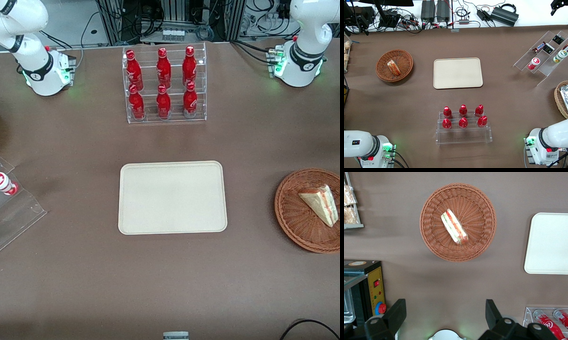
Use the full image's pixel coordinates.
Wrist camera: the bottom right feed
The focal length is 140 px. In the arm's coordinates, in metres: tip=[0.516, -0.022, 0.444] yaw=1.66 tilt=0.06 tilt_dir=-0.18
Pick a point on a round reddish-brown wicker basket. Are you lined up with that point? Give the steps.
Round reddish-brown wicker basket: pixel (432, 238)
Where the gripper would land: (455, 247)
Offset right in the picture ≈ -0.096 m
Offset up in the picture ≈ 0.042 m
Picture right, in the arm's axes = (cos(yaw), sin(yaw)) = (cos(1.66), sin(1.66)) = (-0.089, 0.996)
Picture up, in the arm's axes = (-sin(yaw), cos(yaw)) = (-0.996, -0.089)
Move = offset right × picture right + offset up × picture up = -0.096 × (-0.089, 0.996) + 0.042 × (-0.996, -0.089) = (-0.033, -0.099) m
New position = tip + move = (0.516, -0.022) + (-0.033, -0.099) = (0.483, -0.121) m
Distance to move = √((-0.033)² + (-0.099)²) = 0.104 m
Lined up (within 0.02 m)? 0.104 ≥ 0.02, so no
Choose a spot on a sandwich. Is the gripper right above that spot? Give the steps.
Sandwich: pixel (454, 227)
Where the gripper would land: (455, 247)
Offset right in the picture ≈ 0.000 m
Offset up in the picture ≈ 0.086 m
Picture right, in the arm's axes = (cos(yaw), sin(yaw)) = (cos(1.66), sin(1.66)) = (-0.089, 0.996)
Picture up, in the arm's axes = (-sin(yaw), cos(yaw)) = (-0.996, -0.089)
Move = offset right × picture right + offset up × picture up = 0.000 × (-0.089, 0.996) + 0.086 × (-0.996, -0.089) = (-0.086, -0.008) m
New position = tip + move = (0.516, -0.022) + (-0.086, -0.008) = (0.430, -0.030) m
Distance to move = √((-0.086)² + (-0.008)²) = 0.086 m
Lined up (within 0.02 m)? 0.086 ≥ 0.02, so no
